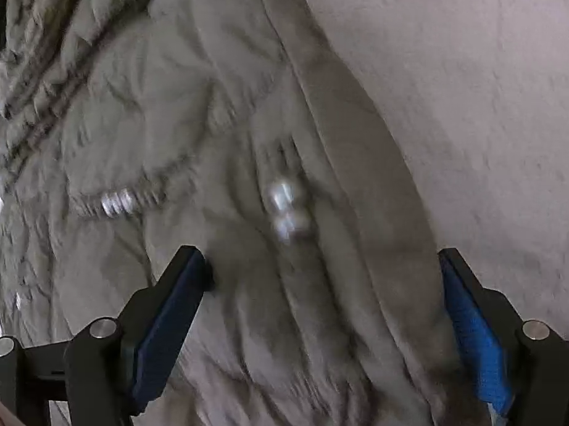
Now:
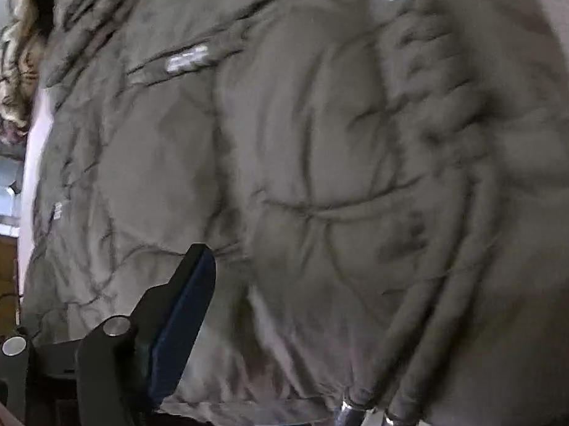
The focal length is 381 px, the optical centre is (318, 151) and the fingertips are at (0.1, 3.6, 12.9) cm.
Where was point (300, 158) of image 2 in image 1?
[235, 348]
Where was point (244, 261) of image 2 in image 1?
[191, 387]
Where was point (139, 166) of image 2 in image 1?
[91, 300]
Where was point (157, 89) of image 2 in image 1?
[95, 227]
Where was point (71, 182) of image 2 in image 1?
[28, 280]
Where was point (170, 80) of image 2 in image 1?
[105, 221]
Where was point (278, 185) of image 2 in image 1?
[218, 357]
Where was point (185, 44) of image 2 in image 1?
[115, 187]
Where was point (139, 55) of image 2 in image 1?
[77, 183]
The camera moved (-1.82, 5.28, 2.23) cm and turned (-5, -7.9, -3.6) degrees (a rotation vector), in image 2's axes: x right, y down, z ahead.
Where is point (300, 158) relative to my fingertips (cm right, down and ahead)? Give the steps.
Same point in image 1: (235, 348)
Lens distortion: too large to triangulate
Depth ≈ 11.3 cm
Right of the camera = (x − centre x) × depth ÷ focal length = (300 − 318) × 11.3 ÷ 381 = -0.5 cm
Down from the camera = (y − centre y) × depth ÷ focal length = (158 − 151) × 11.3 ÷ 381 = 0.2 cm
Offset = (right, down, depth) − fingertips = (-0.5, 0.2, 11.3) − (0.1, 3.6, 12.9) = (-0.6, -3.4, -1.6) cm
Is that point where the fingertips would close? no
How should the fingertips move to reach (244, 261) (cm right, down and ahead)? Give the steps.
Same point in image 1: (191, 387)
Lens distortion: too large to triangulate
Depth ≈ 13.0 cm
Right of the camera ≈ -2.6 cm
Down from the camera ≈ 3.9 cm
Offset = (right, down, depth) − fingertips = (-2.6, 3.9, 13.0) − (0.1, 3.6, 12.9) = (-2.7, 0.3, 0.1) cm
Is that point where the fingertips would close? maybe
